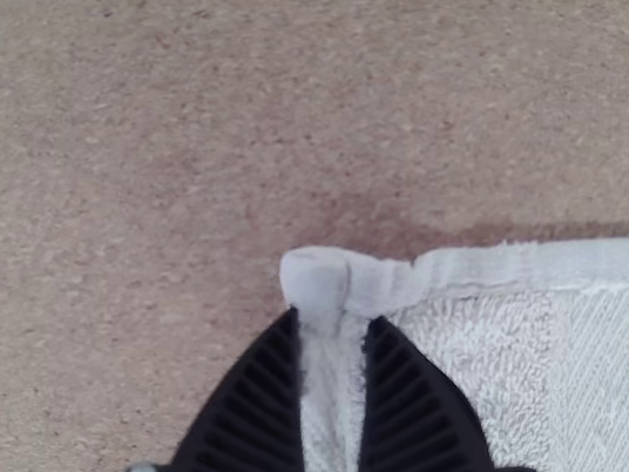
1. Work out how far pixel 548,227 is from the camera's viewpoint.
about 12.1 centimetres
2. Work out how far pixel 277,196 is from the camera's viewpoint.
about 12.0 centimetres
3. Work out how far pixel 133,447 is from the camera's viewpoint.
about 12.5 centimetres
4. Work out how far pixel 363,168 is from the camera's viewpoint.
about 12.0 centimetres
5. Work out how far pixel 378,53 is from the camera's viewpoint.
about 11.7 centimetres
